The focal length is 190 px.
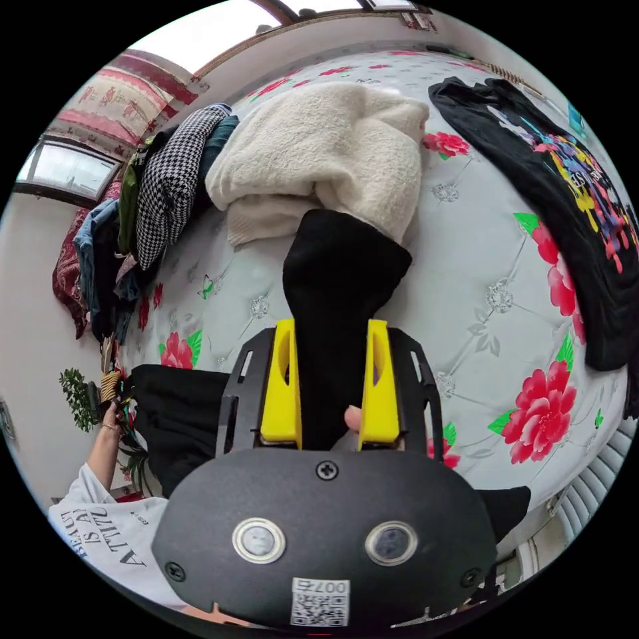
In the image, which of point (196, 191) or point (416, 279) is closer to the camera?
point (416, 279)

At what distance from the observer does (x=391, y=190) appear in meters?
0.130

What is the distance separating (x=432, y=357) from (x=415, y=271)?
0.299ft

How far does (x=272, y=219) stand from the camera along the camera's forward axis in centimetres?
21.6

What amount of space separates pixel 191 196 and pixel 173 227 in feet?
0.402

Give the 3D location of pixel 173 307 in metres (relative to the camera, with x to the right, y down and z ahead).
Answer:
(-0.358, -0.047, 0.371)

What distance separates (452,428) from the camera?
0.486ft

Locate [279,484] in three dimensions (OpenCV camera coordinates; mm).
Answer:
(-12, 45, 41)

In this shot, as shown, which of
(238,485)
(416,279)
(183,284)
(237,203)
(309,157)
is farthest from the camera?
(183,284)

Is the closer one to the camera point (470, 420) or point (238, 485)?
point (238, 485)

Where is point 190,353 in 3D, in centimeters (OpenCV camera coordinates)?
(-25.8, 5.4, 31.7)

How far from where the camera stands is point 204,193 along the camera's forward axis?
27.3 cm

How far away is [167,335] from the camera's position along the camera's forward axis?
1.234 feet

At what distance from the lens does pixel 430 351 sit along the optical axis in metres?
0.167

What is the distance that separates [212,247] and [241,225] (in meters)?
0.118

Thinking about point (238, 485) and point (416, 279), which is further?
point (416, 279)

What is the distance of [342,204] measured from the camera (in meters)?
0.143

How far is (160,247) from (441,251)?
0.550m

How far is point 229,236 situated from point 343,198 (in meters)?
0.226

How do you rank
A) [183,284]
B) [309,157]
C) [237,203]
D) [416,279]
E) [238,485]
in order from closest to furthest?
[238,485] < [309,157] < [416,279] < [237,203] < [183,284]

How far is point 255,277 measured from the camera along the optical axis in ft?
0.859

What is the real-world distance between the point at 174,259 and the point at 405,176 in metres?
0.555

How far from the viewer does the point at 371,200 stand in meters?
0.132
